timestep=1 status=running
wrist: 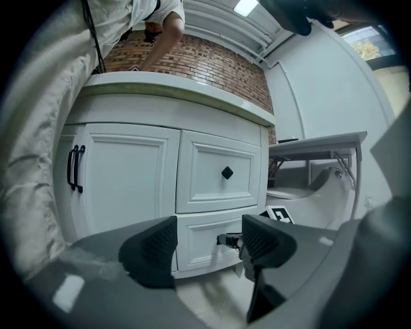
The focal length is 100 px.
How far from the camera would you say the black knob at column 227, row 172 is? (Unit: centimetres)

26.2 centimeters.

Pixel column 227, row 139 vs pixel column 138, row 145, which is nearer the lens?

Pixel column 138, row 145.

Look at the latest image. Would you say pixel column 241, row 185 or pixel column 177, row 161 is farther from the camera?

Pixel column 241, row 185.

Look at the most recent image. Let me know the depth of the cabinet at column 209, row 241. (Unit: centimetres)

25.5 centimeters.

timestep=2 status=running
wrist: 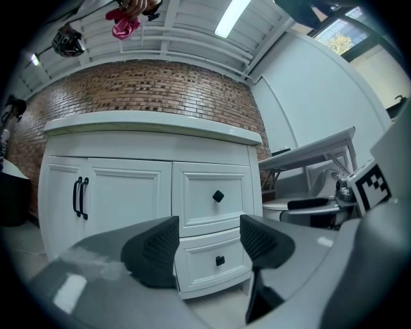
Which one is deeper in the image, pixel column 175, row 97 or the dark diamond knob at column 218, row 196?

Pixel column 175, row 97.

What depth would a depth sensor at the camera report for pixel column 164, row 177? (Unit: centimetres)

25.2 centimeters.

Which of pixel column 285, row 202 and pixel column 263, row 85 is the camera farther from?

Pixel column 263, row 85.

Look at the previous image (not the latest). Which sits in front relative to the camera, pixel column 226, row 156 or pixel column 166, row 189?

Pixel column 166, row 189.

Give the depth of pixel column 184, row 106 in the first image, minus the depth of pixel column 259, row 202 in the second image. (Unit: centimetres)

-10.3 centimeters.

